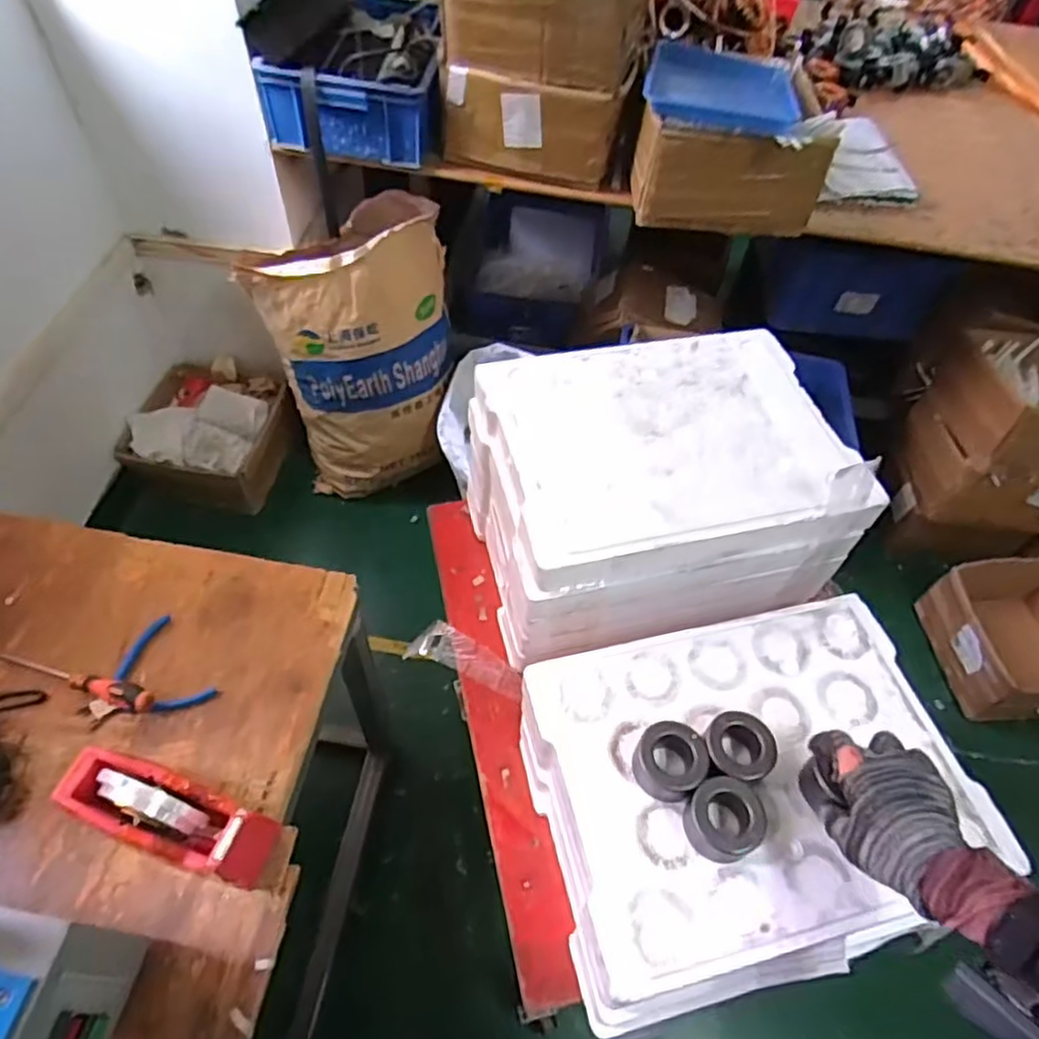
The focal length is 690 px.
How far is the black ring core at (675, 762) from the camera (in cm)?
61.5
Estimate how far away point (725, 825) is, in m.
0.57
